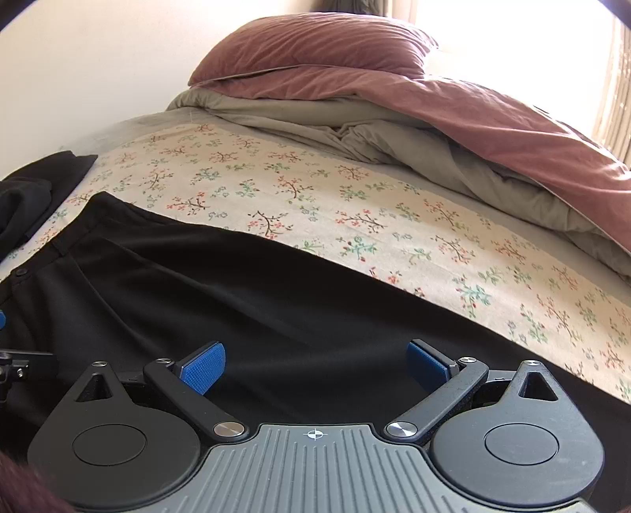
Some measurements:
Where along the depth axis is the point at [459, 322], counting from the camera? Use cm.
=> 22.5
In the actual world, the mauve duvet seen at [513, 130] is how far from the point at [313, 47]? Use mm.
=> 453
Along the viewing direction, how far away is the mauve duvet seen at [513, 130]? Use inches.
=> 14.6
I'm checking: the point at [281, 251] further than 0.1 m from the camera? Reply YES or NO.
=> YES
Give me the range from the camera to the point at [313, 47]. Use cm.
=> 51.7
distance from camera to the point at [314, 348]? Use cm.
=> 19.2
